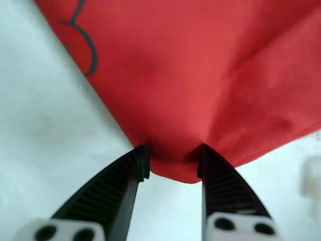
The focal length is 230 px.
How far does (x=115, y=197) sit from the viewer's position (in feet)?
0.296

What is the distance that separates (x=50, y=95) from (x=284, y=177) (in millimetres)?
166

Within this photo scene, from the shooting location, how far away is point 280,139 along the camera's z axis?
5.68 inches

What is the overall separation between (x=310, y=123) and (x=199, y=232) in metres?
0.114

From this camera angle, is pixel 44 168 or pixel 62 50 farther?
pixel 44 168

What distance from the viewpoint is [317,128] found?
14.0 centimetres

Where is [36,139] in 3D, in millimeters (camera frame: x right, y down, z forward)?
(-82, 13, 150)

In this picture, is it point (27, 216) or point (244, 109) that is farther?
point (27, 216)

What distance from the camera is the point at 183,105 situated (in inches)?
5.32

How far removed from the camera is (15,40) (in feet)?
0.412

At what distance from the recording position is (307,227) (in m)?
0.179

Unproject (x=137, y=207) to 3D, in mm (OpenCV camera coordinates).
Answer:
(-17, 65, 171)

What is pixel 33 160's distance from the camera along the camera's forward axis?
0.156 m

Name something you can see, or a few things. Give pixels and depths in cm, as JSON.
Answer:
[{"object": "red shirt", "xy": [190, 75], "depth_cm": 13.0}]

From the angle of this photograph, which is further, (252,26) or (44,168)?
(44,168)

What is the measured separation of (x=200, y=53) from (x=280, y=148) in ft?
0.278

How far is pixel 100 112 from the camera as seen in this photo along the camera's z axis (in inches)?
5.63
